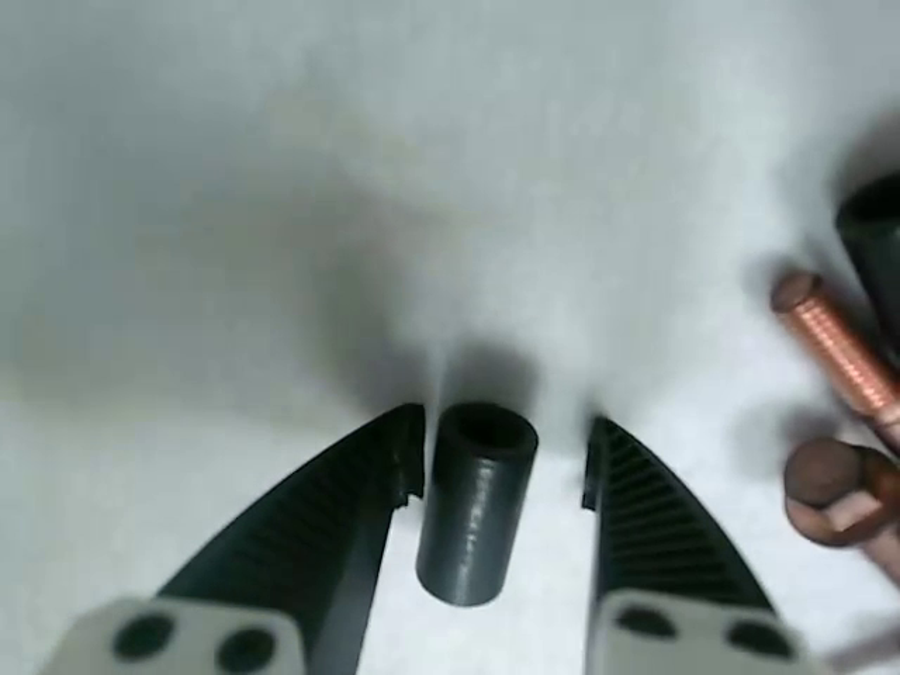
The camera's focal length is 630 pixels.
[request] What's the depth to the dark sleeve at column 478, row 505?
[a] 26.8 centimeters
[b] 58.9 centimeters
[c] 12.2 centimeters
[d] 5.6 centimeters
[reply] [c]
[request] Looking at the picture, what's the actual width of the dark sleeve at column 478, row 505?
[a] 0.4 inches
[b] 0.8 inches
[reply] [b]
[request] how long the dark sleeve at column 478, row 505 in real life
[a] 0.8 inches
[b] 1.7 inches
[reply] [b]
